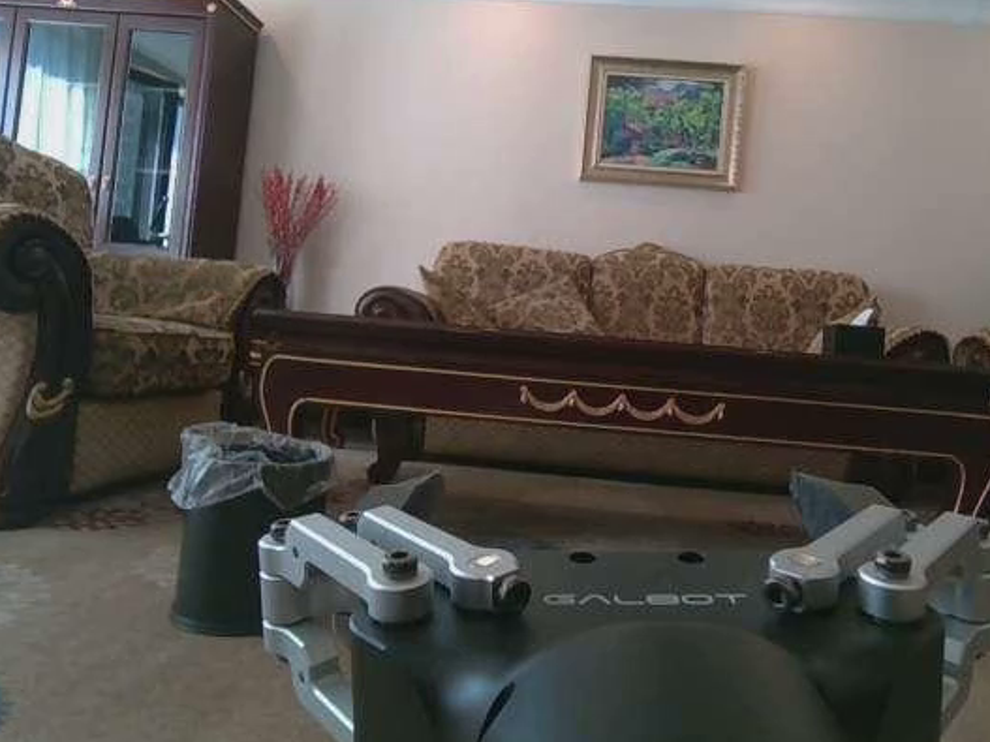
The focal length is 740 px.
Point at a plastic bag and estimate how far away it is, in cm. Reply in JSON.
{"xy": [213, 446], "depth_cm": 114.2}
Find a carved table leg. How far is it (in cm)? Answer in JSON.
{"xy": [397, 431], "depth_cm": 237.5}
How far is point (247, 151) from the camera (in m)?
3.904
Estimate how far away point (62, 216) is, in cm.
229.0
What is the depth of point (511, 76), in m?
3.846
